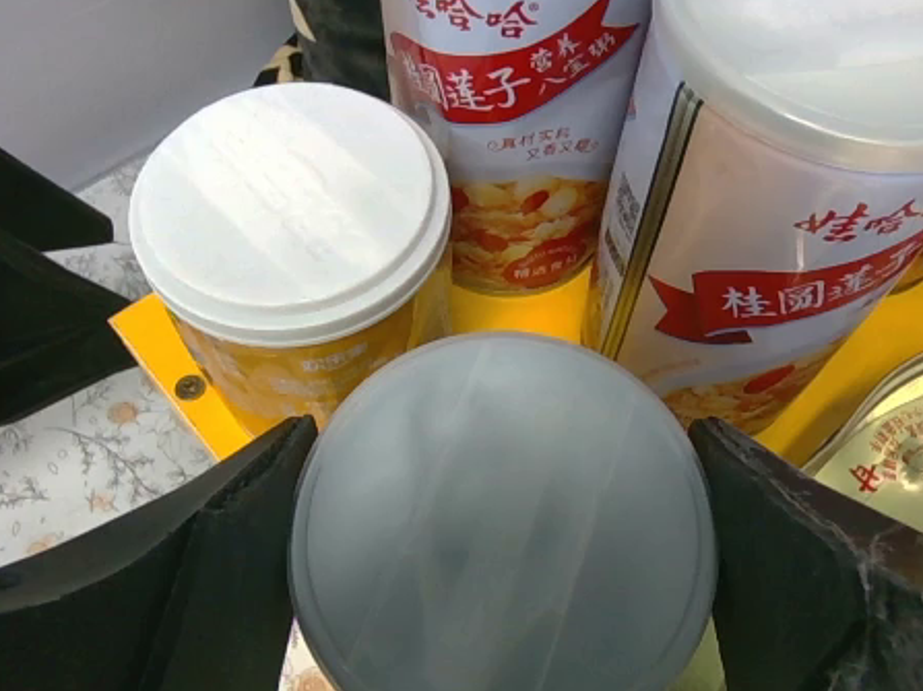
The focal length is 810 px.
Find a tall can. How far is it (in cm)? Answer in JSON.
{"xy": [847, 50], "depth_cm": 12.7}
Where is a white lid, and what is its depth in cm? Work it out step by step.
Location: (292, 207)
Opposite edges: (131, 214), (449, 214)
Size in pixels = 449 - 131 = 318 px
Real size ~ 6.4 cm
Distance from the camera = focal length * real size / size in pixels = 810 * 6.4 / 318 = 16.3 cm
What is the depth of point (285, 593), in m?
0.125
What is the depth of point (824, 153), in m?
0.124
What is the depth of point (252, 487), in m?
0.110
